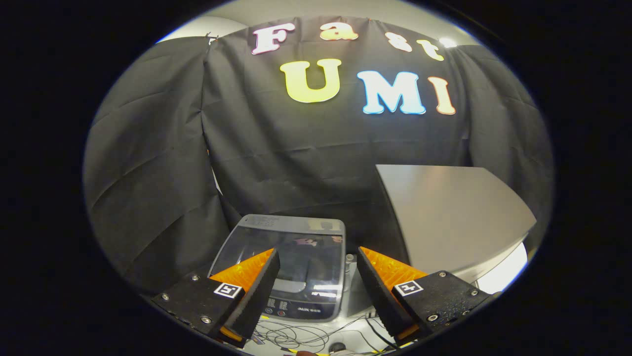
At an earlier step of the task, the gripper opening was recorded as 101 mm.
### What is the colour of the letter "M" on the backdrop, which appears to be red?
Blue.

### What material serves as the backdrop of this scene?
Dark draped fabric.

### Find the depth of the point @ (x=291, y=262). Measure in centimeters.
It's 37.4 centimetres away.

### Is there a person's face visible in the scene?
No, there is not.

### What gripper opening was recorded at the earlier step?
The recorded gripper opening was 101 mm.

